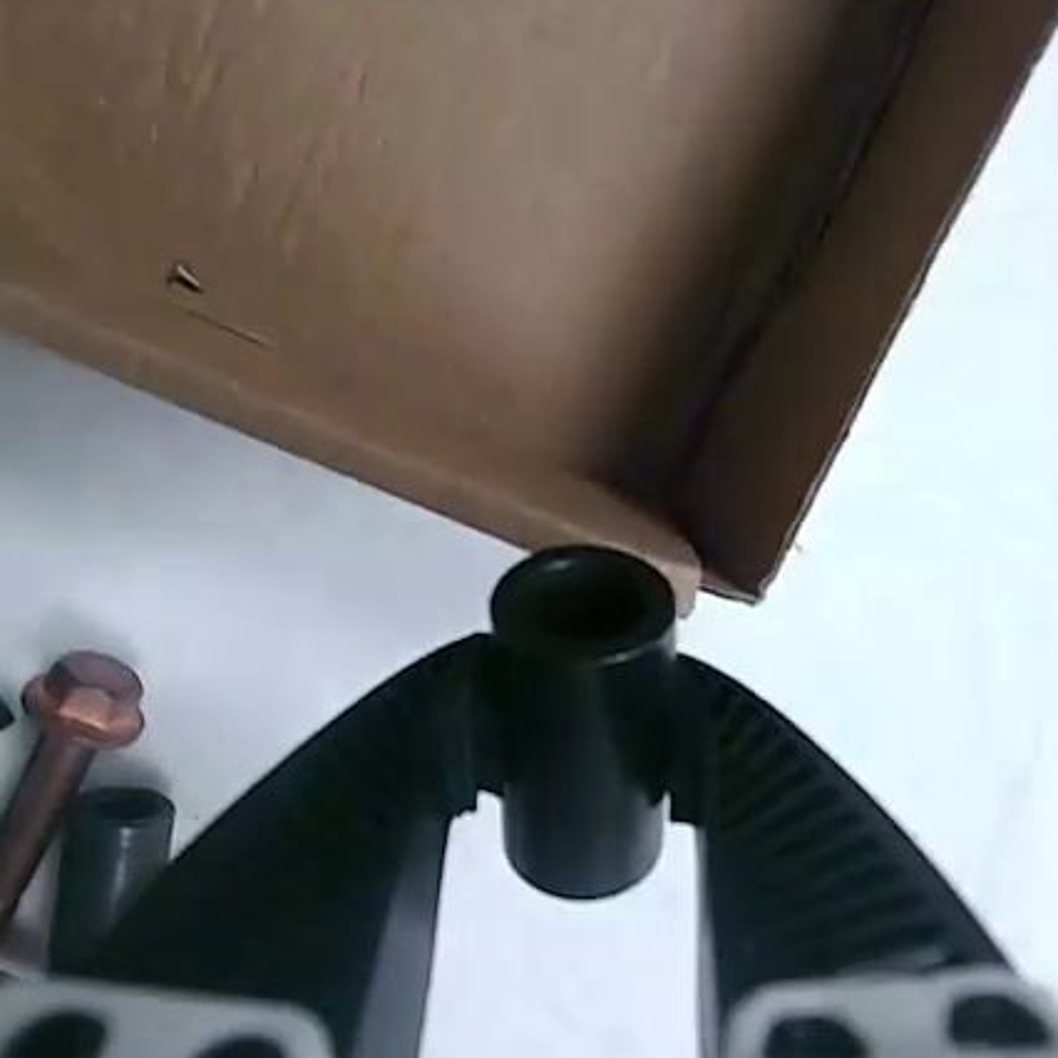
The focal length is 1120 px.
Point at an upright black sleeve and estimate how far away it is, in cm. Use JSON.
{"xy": [582, 723], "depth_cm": 11.7}
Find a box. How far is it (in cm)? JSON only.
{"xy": [420, 199], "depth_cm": 18.5}
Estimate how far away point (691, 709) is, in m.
0.124
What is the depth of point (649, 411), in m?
0.191
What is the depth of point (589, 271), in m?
0.187
